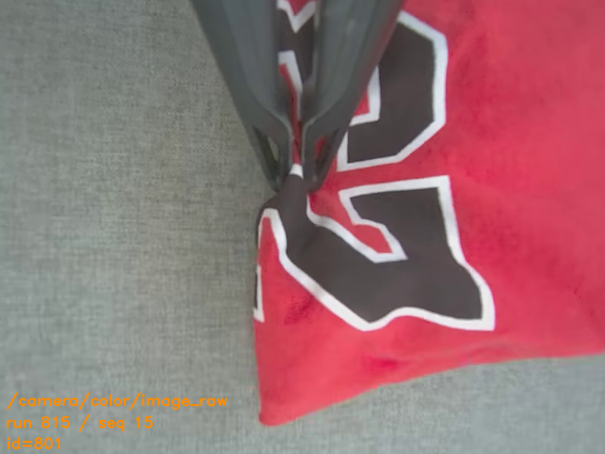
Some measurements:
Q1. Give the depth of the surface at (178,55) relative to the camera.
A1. About 10.1 cm from the camera.

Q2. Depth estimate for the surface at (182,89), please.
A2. Its depth is about 10.1 cm.

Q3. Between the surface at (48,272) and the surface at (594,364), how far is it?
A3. I'd say 20.5 cm.

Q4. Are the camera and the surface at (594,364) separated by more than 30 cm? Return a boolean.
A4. false

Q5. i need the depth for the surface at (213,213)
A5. About 10.5 cm.

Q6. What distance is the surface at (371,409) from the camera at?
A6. Estimated at 12.6 cm.

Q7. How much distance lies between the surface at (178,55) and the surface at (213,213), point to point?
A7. roughly 4.7 cm

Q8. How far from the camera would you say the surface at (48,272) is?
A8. Close to 9.4 cm.

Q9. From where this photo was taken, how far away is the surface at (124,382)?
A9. Roughly 10.2 cm.

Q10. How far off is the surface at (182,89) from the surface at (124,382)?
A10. roughly 8.7 cm

